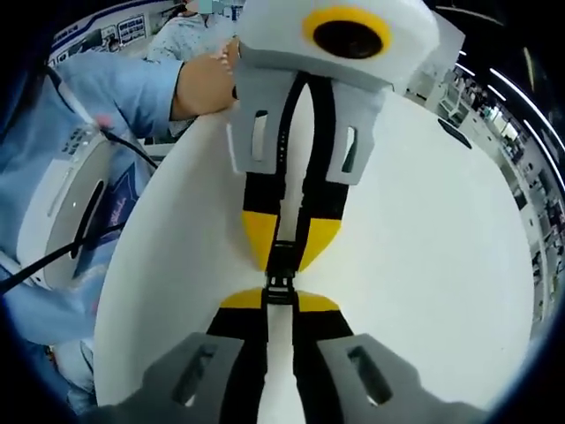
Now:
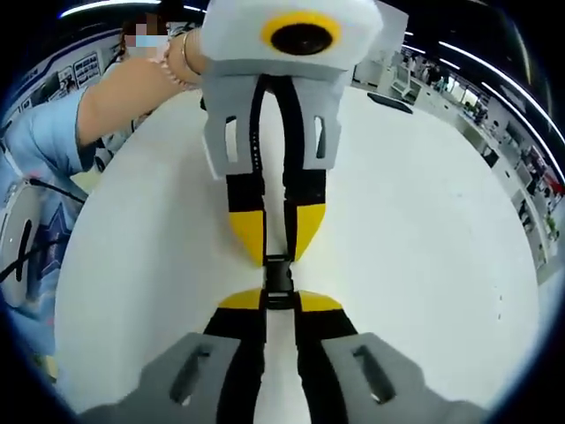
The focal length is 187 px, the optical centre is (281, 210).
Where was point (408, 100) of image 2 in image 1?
[454, 121]
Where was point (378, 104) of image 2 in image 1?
[448, 134]
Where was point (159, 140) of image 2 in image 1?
hidden
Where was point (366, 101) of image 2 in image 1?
[440, 129]
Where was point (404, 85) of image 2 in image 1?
[453, 105]
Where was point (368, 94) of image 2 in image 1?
[439, 121]
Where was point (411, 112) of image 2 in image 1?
[470, 147]
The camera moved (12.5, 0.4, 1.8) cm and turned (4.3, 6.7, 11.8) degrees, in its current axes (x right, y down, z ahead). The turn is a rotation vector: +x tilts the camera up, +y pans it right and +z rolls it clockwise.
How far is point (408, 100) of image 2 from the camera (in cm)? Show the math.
In image 1: (454, 121)
Lens distortion: too large to triangulate
Depth ≈ 193.3 cm
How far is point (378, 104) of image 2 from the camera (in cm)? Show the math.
In image 1: (448, 134)
Lens distortion: too large to triangulate
Depth ≈ 39.0 cm
